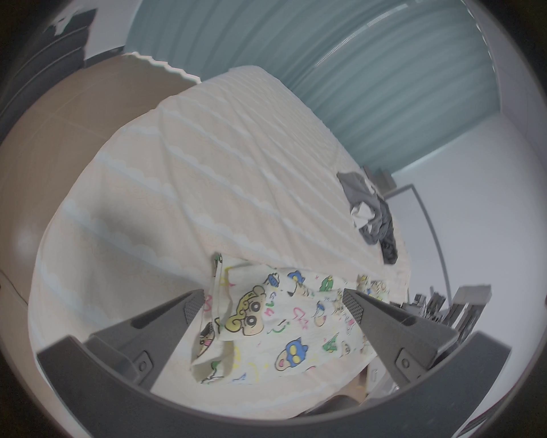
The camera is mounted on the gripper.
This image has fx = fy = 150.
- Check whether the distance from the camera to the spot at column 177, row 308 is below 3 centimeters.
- No
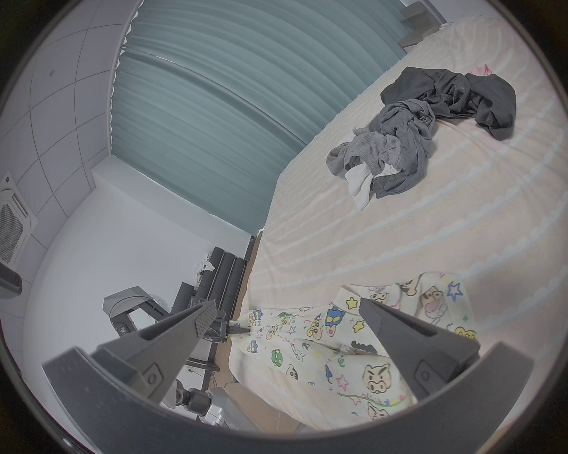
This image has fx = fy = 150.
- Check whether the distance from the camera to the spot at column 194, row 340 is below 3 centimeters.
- No
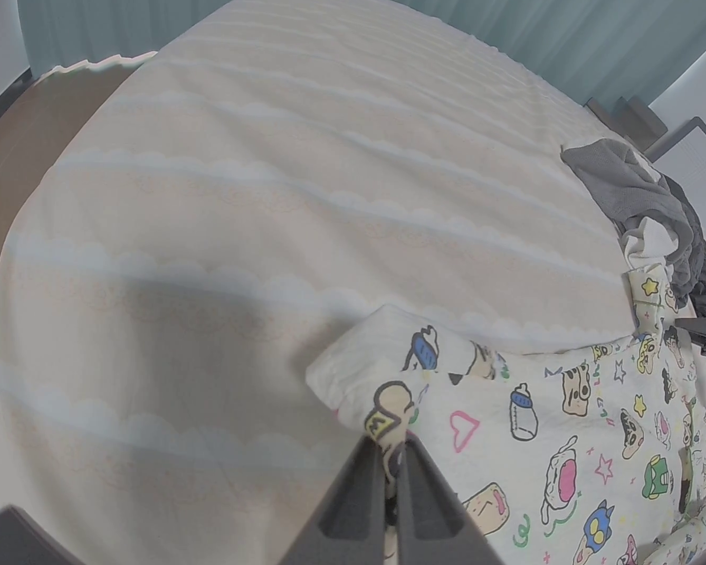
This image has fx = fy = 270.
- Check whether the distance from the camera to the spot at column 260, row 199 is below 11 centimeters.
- No
